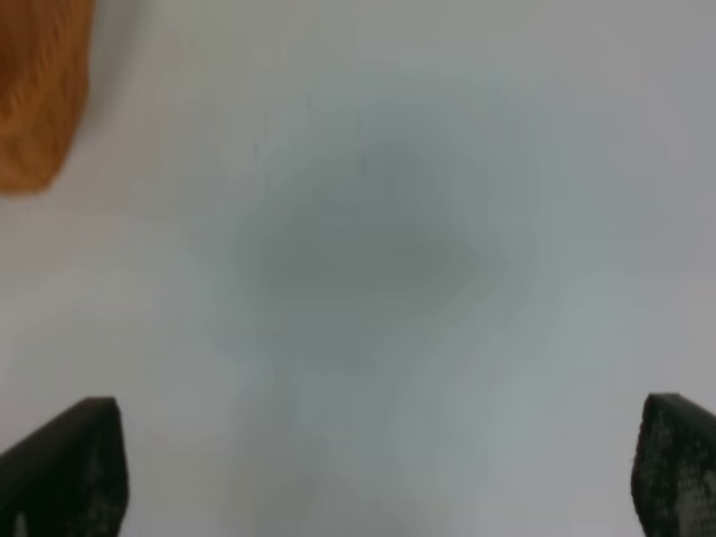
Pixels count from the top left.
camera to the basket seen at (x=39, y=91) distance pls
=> 39.1 cm
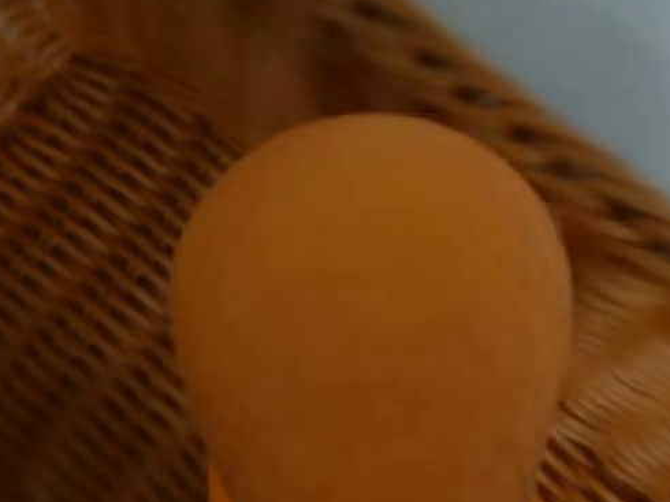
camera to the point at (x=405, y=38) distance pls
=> 16.1 cm
